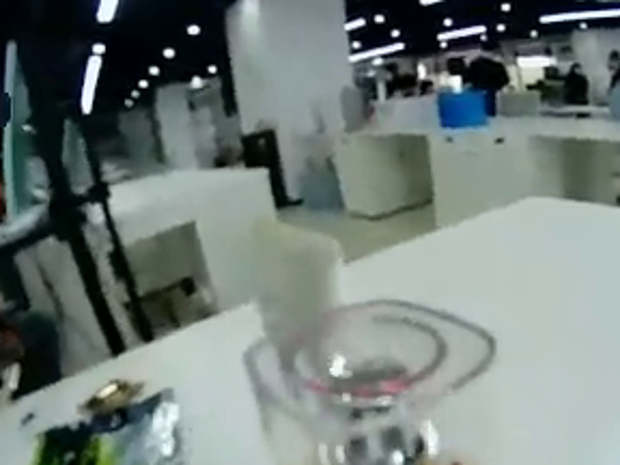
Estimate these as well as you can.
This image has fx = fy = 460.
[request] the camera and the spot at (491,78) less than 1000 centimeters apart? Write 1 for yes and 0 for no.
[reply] 1
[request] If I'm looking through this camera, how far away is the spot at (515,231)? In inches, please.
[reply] The camera is 26.4 inches from the spot at (515,231).
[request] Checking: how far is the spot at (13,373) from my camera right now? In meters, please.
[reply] I'd estimate 1.412 meters.
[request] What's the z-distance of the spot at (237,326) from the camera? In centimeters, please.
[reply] It's roughly 53.0 centimeters from the lens.
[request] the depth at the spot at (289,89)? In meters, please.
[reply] 4.475 meters or so.
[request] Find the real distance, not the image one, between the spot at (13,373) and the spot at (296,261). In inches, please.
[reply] It comes to 70.6 inches.
